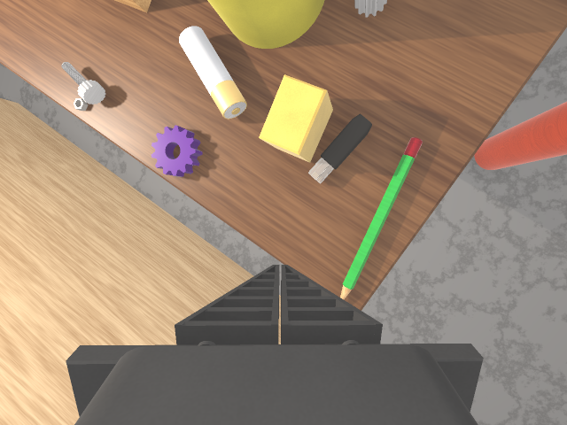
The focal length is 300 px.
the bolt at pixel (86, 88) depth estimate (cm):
25
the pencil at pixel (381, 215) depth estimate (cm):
21
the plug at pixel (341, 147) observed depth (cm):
21
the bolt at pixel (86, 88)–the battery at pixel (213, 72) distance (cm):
12
